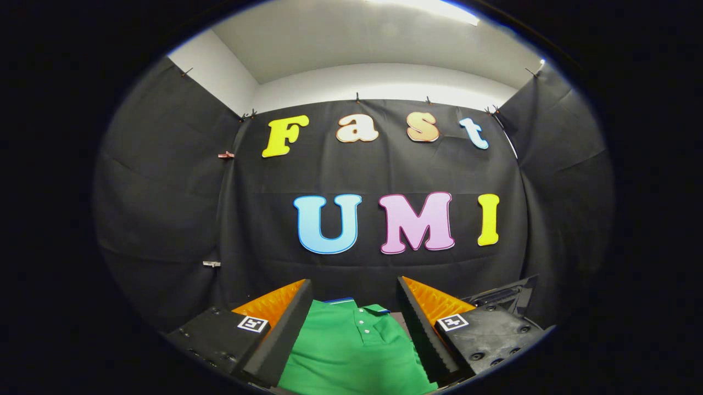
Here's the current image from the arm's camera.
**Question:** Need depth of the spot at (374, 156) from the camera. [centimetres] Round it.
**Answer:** 87cm

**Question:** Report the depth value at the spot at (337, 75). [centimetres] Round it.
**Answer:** 115cm

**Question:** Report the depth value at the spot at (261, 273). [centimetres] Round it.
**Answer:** 76cm

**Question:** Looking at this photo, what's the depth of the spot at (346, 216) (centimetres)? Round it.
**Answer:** 82cm

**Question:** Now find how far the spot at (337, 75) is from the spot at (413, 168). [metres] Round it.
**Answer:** 1.21m

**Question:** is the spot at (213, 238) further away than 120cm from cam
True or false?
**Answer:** false

